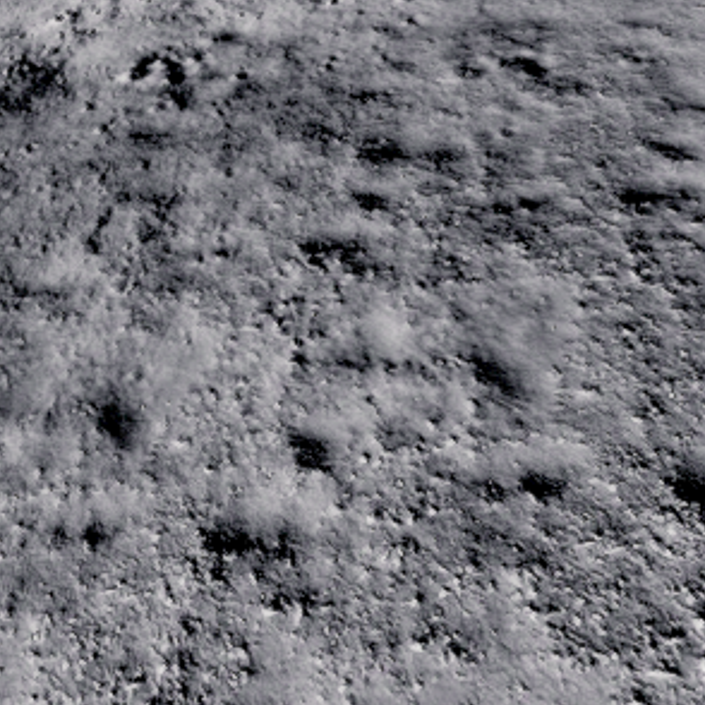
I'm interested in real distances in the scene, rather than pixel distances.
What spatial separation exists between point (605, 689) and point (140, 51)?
16.5 meters

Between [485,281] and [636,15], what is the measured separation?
6.95 meters

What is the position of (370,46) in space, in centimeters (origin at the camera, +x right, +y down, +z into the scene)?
(37, -584, 1426)

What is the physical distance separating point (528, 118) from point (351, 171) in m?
2.72

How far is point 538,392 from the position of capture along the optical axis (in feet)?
23.7

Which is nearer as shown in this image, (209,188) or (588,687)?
(588,687)

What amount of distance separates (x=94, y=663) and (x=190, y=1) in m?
16.8

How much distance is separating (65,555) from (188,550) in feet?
4.01

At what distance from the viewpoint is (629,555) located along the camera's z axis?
582 centimetres

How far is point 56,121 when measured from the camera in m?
15.9

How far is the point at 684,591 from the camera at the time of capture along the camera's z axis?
18.0 ft

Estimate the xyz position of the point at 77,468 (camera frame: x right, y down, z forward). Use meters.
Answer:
(-2.64, 1.10, 8.65)

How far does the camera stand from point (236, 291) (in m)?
9.96

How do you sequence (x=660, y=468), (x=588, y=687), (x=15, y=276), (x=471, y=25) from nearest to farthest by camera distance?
(x=588, y=687)
(x=660, y=468)
(x=15, y=276)
(x=471, y=25)

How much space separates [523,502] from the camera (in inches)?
255

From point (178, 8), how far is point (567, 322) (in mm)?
15466

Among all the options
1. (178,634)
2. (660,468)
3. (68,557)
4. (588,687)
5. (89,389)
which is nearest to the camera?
(588,687)

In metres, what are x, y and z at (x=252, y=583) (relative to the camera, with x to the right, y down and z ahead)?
(-0.74, 1.87, 6.92)

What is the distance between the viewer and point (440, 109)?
11.7 metres

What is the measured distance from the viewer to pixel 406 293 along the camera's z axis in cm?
886

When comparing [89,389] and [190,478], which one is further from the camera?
[89,389]

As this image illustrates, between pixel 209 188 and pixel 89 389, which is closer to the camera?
pixel 89 389

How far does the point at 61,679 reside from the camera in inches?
275
